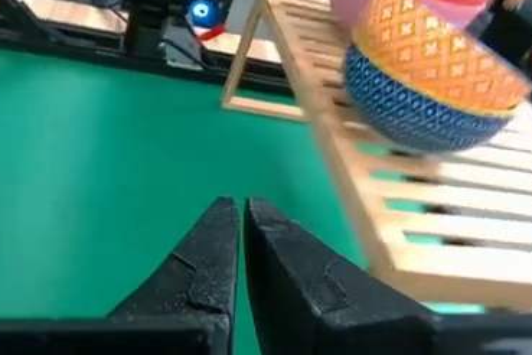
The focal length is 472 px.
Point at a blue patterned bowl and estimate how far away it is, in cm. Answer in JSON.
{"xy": [424, 109], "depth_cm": 28.0}
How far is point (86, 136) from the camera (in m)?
0.52
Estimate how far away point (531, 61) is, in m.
2.83
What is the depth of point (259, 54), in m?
0.76
